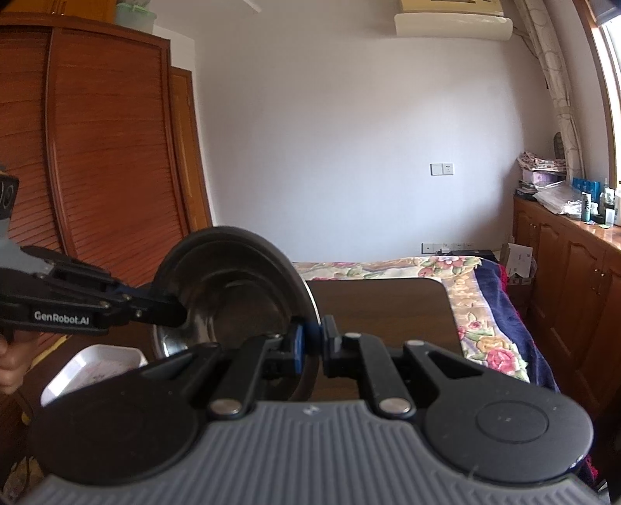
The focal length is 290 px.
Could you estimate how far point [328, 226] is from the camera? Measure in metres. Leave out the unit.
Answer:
2.29
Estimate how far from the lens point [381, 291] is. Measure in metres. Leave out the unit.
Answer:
0.45
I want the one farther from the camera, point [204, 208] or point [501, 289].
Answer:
point [204, 208]
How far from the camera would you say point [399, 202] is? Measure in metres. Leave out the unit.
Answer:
2.07
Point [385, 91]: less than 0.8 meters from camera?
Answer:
Nope.
